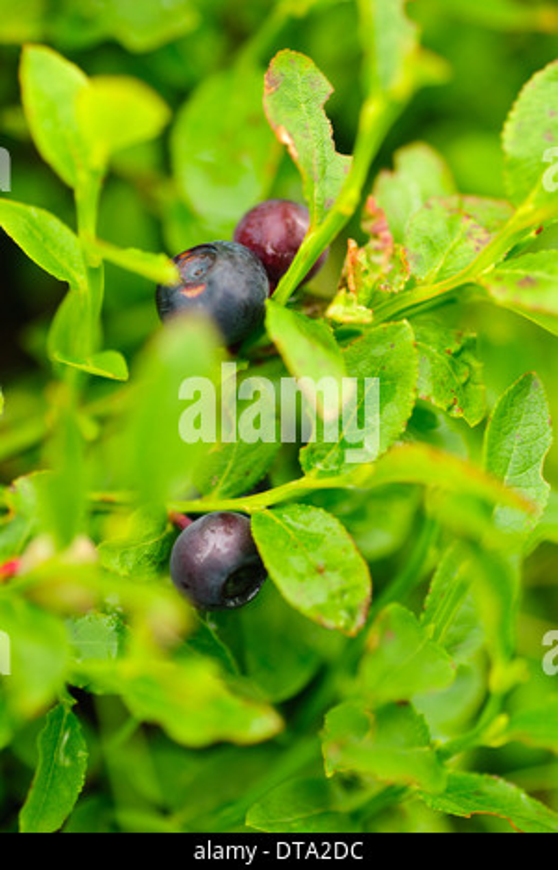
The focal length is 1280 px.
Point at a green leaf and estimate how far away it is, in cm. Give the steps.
Position in the image: (186, 701)
Opposite edges: (86, 668), (279, 731)
Size in the image = √((279 − 86)² + (731 − 668)²) = 203 px
Actual size ≈ 1.2 cm
Depth = focal length × actual size ÷ size in the image = 1280 × 1.2 ÷ 203 = 7.6 cm
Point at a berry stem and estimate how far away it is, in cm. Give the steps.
Position in the image: (348, 196)
Opposite edges: (285, 303), (391, 99)
Size in the image = √((391 − 285)² + (303 − 99)²) = 230 px
Actual size ≈ 1.5 cm
Depth = focal length × actual size ÷ size in the image = 1280 × 1.5 ÷ 230 = 8.3 cm
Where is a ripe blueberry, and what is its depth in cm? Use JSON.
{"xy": [218, 289], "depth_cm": 9.0}
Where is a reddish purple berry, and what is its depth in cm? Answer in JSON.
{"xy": [276, 237], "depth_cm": 9.8}
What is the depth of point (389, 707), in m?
0.09
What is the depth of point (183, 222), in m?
0.13
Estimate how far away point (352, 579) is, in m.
0.09
